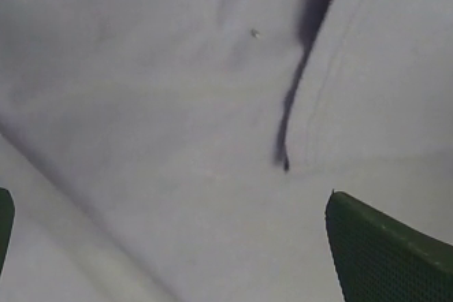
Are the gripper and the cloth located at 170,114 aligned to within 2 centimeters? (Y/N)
N.
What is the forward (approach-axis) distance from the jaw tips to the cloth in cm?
About 6.9 centimeters, forward only.
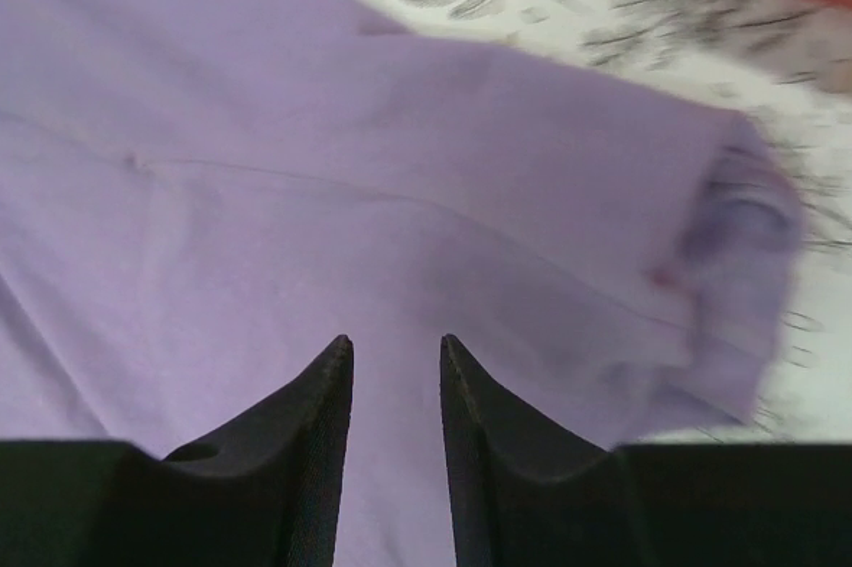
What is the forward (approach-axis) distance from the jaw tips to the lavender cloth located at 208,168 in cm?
About 9.4 centimeters, forward only.
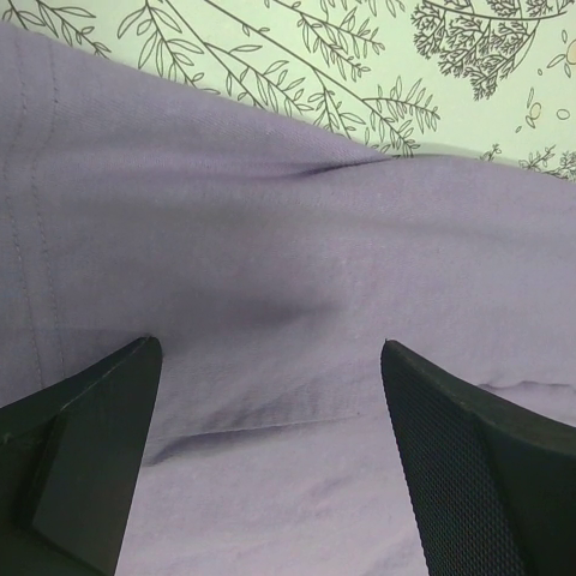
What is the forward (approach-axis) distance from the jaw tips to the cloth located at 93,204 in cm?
About 2.1 centimeters, forward only.
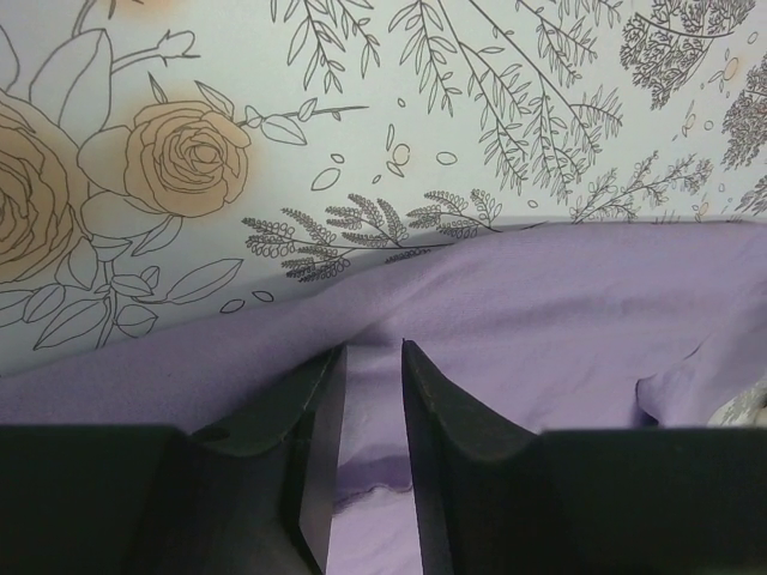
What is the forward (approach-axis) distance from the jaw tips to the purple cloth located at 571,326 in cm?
About 4.3 centimeters, forward only.
